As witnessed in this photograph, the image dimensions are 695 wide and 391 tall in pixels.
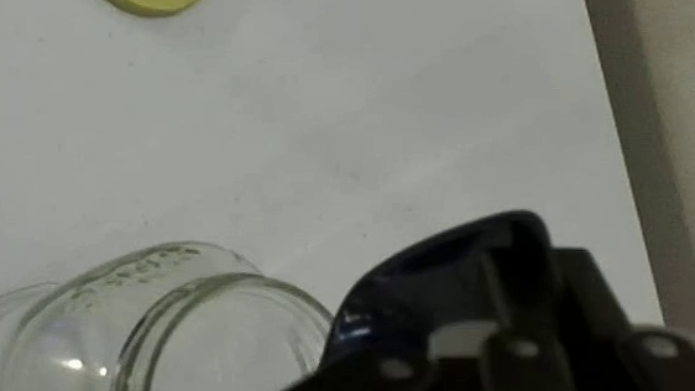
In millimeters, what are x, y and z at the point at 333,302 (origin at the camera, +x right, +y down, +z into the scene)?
(-7, 51, 432)

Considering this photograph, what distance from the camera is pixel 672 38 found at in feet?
2.650

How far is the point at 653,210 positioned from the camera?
845 millimetres

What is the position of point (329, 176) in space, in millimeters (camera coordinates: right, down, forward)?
(-9, -9, 446)

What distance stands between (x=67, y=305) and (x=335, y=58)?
0.622 feet

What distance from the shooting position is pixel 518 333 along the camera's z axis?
13.0 cm

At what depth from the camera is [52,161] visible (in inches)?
14.31

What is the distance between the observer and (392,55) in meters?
0.487

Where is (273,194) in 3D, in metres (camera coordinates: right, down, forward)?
(-0.034, 0.000, 0.425)

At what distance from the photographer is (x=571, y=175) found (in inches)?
22.05

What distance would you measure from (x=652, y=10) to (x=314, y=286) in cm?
53.3

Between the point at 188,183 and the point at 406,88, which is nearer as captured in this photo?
the point at 188,183

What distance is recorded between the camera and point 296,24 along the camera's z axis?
1.482 feet

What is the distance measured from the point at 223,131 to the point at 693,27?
0.537m

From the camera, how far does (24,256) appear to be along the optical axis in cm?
35.0

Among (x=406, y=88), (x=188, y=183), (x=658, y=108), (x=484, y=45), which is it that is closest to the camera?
(x=188, y=183)

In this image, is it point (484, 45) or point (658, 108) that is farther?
point (658, 108)

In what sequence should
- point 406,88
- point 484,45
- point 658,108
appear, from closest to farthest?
point 406,88 < point 484,45 < point 658,108

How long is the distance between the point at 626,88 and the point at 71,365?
656 millimetres

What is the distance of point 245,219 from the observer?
413 millimetres

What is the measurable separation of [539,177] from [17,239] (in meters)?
0.308

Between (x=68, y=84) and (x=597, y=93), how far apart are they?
0.355 m
